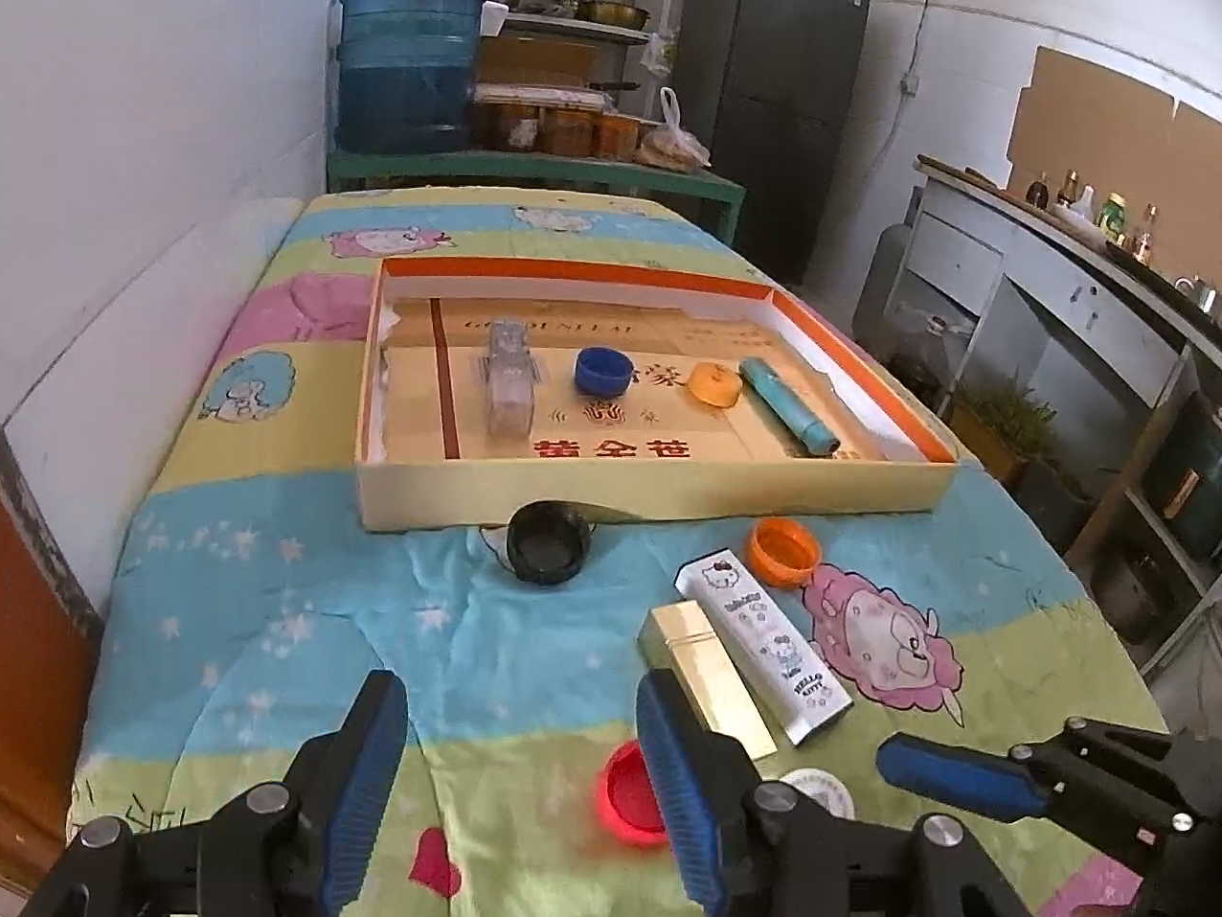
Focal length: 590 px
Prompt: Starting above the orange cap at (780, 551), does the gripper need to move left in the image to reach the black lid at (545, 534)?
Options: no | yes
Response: yes

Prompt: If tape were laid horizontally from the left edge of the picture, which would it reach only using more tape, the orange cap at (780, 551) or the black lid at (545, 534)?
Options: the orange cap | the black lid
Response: the orange cap

